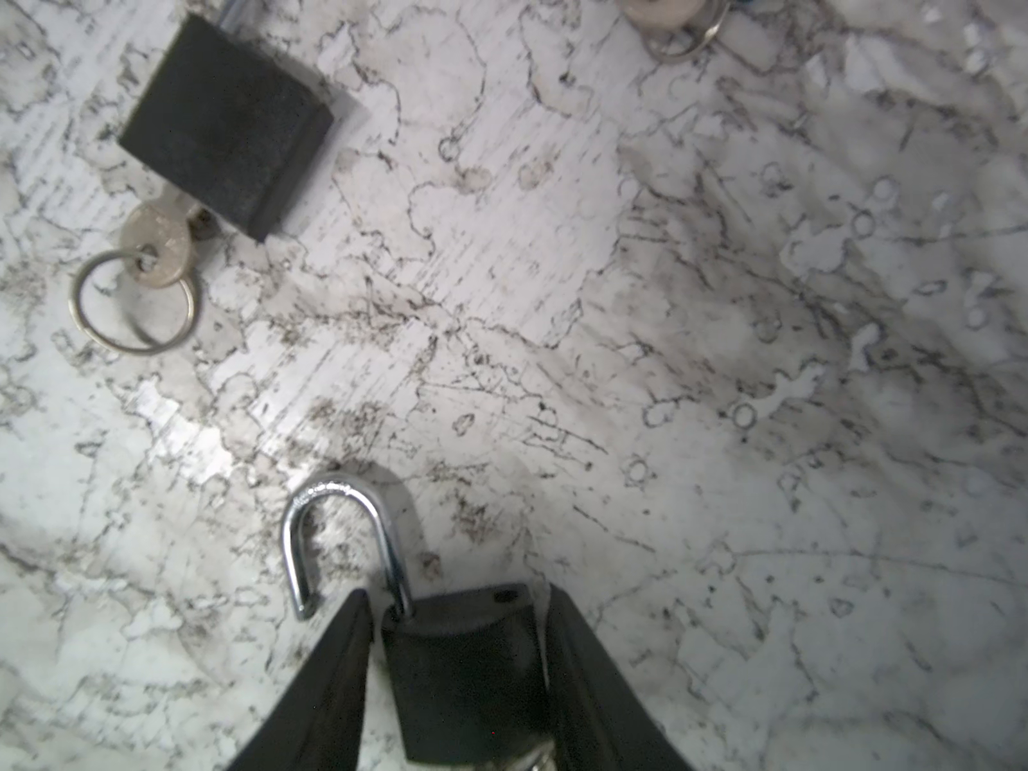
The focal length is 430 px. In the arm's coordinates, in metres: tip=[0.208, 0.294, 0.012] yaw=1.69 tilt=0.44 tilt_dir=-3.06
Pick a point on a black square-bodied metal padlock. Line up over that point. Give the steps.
Black square-bodied metal padlock: at (465, 673)
Going straight down, the gripper lands at: (457, 616)
Gap right in the picture ~ 0.001 m
Gap up in the picture ~ -0.005 m
Picture right, in the arm's axes = (cos(yaw), sin(yaw)) = (cos(1.69), sin(1.69)) = (-0.119, 0.993)
Picture up, in the arm's axes = (-sin(yaw), cos(yaw)) = (-0.993, -0.119)
Move = gap right * picture right + gap up * picture up = 0.001 * (-0.119, 0.993) + (-0.005) * (-0.993, -0.119) = (0.005, 0.002) m
Goal = tip + move = (0.208, 0.294) + (0.005, 0.002) = (0.213, 0.296) m
Length of the move = sqrt(0.005**2 + 0.002**2) = 0.005 m
Already lined up (within 0.02 m)? 0.005 < 0.02, so yes
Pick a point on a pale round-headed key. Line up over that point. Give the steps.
Pale round-headed key: at (158, 246)
Going straight down, the gripper lands at: (457, 616)
Gap right in the picture ~ -0.059 m
Gap up in the picture ~ 0.074 m
Picture right, in the arm's axes = (cos(yaw), sin(yaw)) = (cos(1.69), sin(1.69)) = (-0.119, 0.993)
Picture up, in the arm's axes = (-sin(yaw), cos(yaw)) = (-0.993, -0.119)
Move = gap right * picture right + gap up * picture up = -0.059 * (-0.119, 0.993) + 0.074 * (-0.993, -0.119) = (-0.066, -0.067) m
Goal = tip + move = (0.208, 0.294) + (-0.066, -0.067) = (0.142, 0.227) m
Length of the move = sqrt((-0.066)**2 + (-0.067)**2) = 0.094 m
Already lined up (within 0.02 m)? 0.094 >= 0.02, so no
